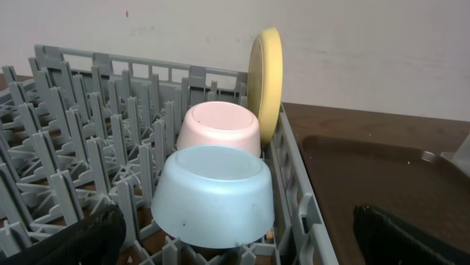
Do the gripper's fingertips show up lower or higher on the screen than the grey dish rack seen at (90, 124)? lower
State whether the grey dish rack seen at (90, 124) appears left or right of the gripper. left
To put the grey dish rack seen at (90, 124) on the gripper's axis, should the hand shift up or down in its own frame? down
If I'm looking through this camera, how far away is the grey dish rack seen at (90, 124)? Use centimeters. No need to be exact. 38
